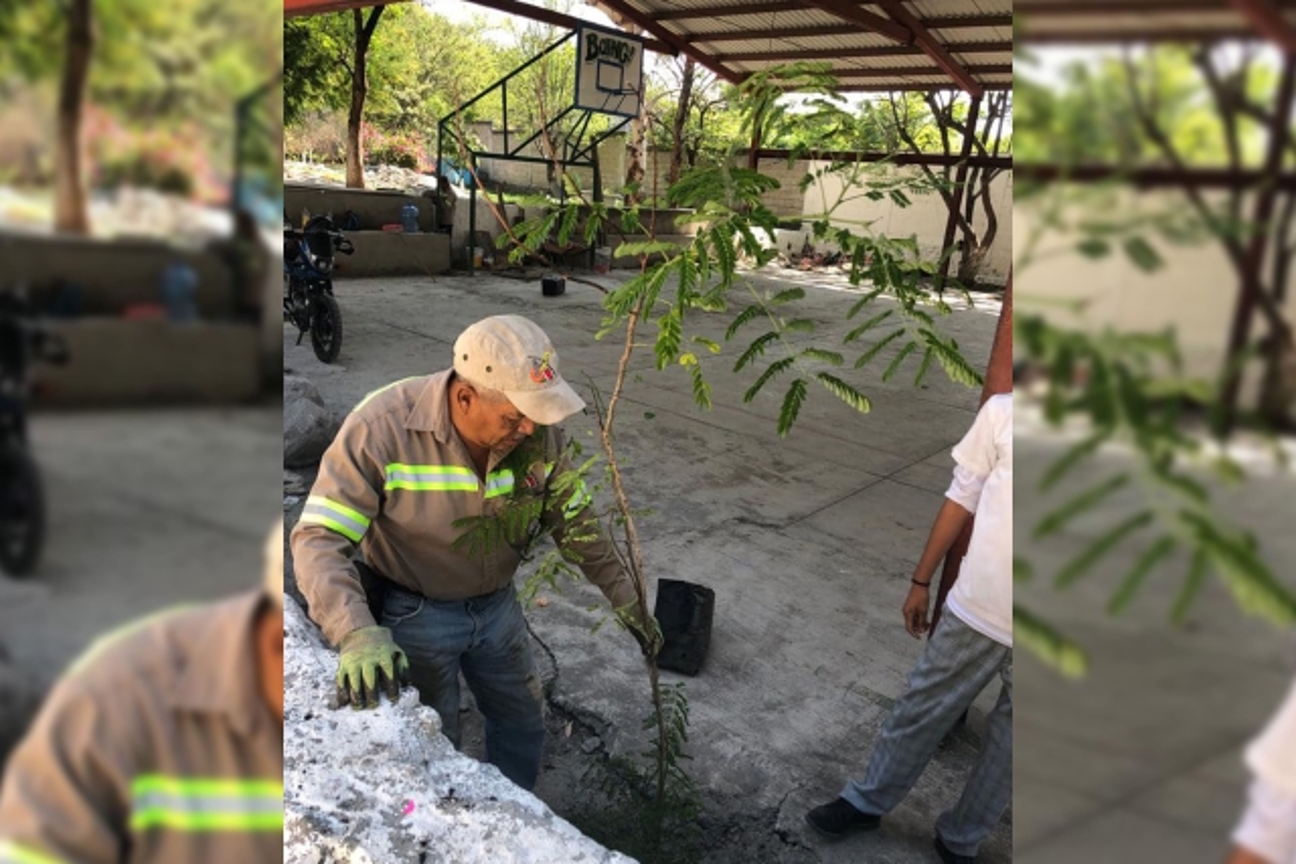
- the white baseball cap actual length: 0.30 meters
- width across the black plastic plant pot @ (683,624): 0.17 meters
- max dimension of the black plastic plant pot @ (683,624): 0.29 meters
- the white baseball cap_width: 0.16 meters
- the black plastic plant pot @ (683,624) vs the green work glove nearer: The green work glove
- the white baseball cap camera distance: 2.52 meters
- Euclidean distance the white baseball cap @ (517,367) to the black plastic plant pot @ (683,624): 1.44 meters
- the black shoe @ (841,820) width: 0.10 meters
